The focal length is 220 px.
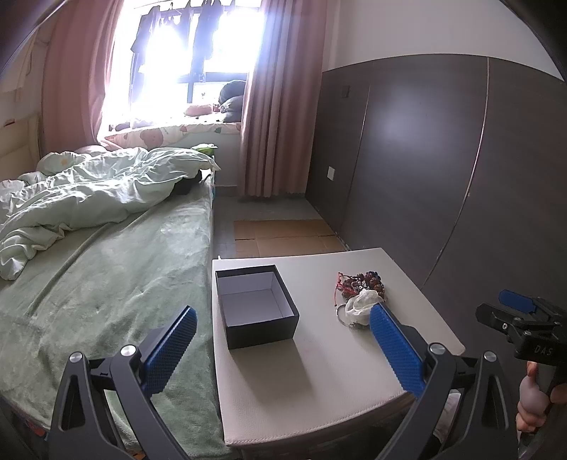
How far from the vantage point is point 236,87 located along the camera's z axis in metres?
1.57

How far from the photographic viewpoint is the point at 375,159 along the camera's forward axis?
1047 millimetres

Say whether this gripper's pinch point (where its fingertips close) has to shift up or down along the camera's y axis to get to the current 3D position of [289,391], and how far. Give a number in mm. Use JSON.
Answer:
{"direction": "down", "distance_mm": 168}

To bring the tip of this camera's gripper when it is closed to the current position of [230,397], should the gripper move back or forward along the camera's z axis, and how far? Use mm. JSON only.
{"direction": "forward", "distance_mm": 99}

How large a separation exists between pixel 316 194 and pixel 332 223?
1.157 feet

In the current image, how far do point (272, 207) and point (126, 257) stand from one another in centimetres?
145.0

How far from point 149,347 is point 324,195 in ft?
5.60

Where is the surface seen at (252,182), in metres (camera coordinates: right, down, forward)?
(-0.254, -0.503, 1.749)

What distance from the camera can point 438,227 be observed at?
27.72 inches

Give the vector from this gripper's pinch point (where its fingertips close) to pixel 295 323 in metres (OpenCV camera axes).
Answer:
(0.018, 0.084, 0.175)

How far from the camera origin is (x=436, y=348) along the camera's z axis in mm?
62

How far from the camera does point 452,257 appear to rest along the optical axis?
638 mm

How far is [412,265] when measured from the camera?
0.85m

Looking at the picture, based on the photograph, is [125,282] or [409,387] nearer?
[409,387]

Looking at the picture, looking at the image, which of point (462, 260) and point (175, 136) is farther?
point (175, 136)

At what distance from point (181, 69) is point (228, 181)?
5.507ft

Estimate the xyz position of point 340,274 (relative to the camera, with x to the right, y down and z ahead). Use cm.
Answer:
(12.6, 7.0, 46.9)

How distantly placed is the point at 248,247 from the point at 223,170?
0.85 m

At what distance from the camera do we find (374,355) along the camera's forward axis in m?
0.30

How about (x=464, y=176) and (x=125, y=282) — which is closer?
(x=125, y=282)

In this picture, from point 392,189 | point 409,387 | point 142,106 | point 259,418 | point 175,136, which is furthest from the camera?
point 142,106

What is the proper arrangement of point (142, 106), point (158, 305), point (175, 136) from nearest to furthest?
point (158, 305)
point (175, 136)
point (142, 106)

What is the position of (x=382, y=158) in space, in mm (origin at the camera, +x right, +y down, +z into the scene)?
(513, -437, 987)

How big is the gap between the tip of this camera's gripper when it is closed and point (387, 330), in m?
0.07

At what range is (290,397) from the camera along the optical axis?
239 mm

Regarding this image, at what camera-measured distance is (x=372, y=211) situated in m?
1.12

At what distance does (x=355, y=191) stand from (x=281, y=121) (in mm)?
812
